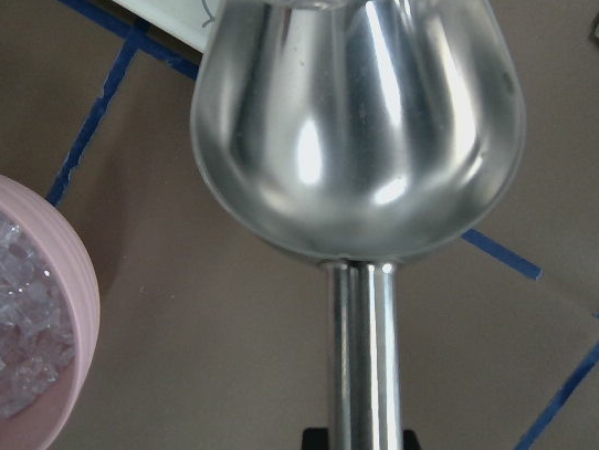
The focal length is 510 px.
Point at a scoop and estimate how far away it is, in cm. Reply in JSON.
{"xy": [357, 124], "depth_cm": 12.3}
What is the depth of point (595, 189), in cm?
35.2
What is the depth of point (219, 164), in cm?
13.6
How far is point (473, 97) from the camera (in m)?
0.13
